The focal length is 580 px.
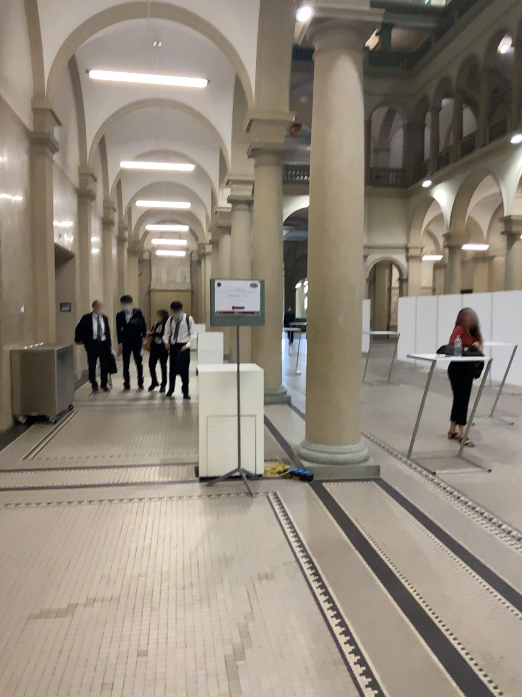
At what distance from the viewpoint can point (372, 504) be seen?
15.2 feet

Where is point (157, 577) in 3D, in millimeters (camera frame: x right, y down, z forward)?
(-590, 1362, 3338)

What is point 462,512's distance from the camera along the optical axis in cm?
448

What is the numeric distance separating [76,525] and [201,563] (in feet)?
3.64

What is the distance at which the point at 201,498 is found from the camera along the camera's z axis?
4832 mm

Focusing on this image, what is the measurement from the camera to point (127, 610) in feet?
9.77

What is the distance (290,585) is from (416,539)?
1107 mm

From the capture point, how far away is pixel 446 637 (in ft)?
9.00

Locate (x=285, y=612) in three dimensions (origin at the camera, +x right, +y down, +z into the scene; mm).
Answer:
(131, 1387, 2955)

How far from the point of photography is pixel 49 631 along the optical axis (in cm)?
276

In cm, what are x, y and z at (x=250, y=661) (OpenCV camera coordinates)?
(-4, 138, 249)

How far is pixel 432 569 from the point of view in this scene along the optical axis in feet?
11.3

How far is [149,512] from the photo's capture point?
4.43 meters

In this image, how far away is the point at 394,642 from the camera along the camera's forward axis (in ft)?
8.86
